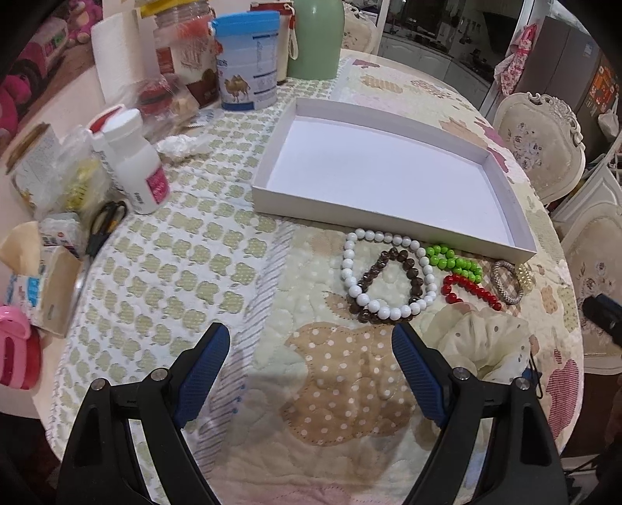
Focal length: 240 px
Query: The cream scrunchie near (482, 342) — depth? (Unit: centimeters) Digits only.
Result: 14.3
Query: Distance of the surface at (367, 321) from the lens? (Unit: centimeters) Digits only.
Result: 18.0
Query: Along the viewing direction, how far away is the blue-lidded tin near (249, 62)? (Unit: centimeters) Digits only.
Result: 24.9
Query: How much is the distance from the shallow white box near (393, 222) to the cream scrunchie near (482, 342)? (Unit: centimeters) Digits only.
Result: 12.7
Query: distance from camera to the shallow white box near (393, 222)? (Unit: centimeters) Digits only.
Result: 19.7
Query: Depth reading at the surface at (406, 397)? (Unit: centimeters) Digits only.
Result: 15.3
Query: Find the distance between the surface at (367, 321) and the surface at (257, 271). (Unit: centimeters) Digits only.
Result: 9.7
